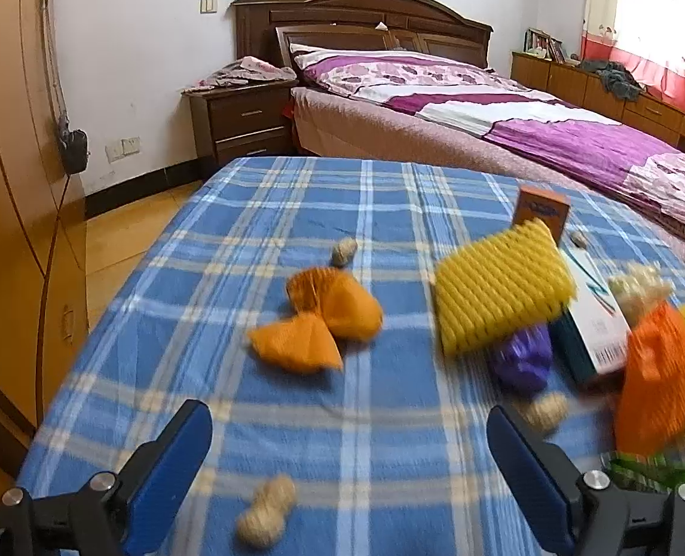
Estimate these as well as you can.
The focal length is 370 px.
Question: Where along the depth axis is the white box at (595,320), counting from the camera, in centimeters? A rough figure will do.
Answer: Estimated at 18 cm.

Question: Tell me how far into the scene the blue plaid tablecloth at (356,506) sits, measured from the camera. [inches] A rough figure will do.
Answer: It's 5 in away.

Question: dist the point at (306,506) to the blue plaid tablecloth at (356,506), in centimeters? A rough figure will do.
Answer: roughly 2 cm

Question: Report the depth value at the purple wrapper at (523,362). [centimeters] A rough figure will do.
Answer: It's 16 cm away.

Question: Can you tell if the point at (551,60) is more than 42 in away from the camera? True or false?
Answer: True

